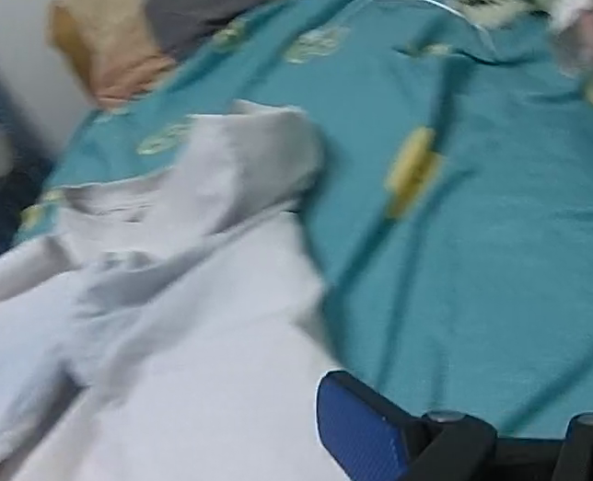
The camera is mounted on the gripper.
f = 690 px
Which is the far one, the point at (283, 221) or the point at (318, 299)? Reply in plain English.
That would be the point at (283, 221).
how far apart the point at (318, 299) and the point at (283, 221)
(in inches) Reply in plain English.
roughly 3.5 inches
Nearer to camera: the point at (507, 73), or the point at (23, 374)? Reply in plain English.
Pretty sure it's the point at (23, 374).
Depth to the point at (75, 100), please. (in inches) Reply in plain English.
51.1 inches from the camera.
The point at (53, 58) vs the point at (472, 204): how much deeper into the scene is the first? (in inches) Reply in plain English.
The point at (53, 58) is 34.4 inches farther back.
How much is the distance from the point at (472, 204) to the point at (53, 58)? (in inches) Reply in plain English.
approx 43.2 inches
